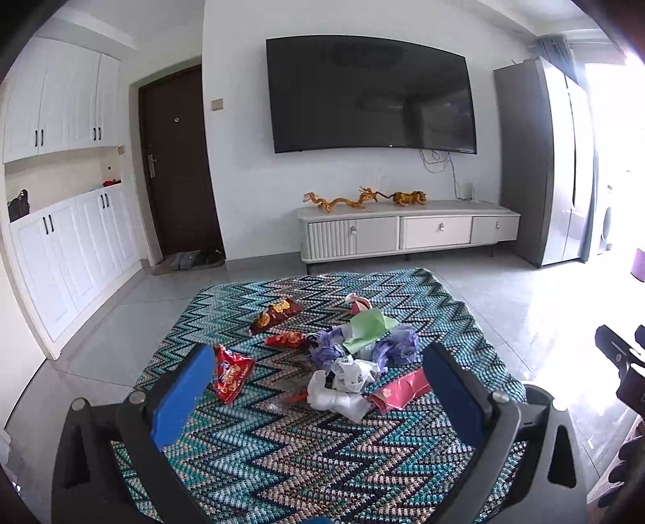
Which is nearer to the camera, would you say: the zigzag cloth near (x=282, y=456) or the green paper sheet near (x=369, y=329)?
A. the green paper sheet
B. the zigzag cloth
B
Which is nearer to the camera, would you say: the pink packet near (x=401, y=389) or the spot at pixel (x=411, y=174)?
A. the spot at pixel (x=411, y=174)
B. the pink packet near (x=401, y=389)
B
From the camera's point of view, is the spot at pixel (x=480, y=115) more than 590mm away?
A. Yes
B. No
A
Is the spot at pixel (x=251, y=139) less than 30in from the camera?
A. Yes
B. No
B
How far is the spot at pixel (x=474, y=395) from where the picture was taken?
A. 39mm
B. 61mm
B
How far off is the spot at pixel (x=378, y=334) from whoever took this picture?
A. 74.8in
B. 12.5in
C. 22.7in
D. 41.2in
B
